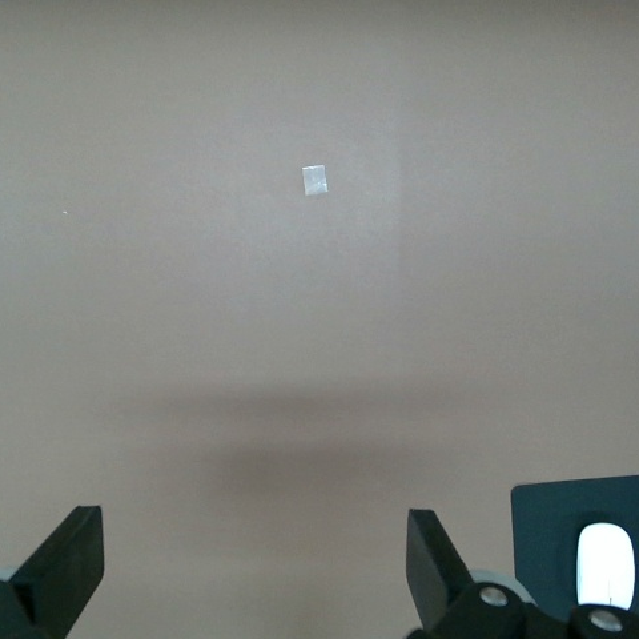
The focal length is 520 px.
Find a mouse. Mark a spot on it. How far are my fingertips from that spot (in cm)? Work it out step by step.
Where the fingertips would meet: pixel (256, 520), depth ≈ 16.4 cm
Mouse: pixel (606, 549), depth ≈ 56.1 cm
Forward = object depth - fingertip depth = 56.1 - 16.4 = 39.7 cm
Right of the fingertips ≈ 35.9 cm
Down from the fingertips ≈ 18.4 cm
Straight-line distance = sqrt(forward^2 + right^2 + down^2) = sqrt(39.7^2 + 35.9^2 + 18.4^2) = 56.6 cm
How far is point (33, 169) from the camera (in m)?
0.57
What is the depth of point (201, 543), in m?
0.60
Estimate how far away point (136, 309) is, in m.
0.58
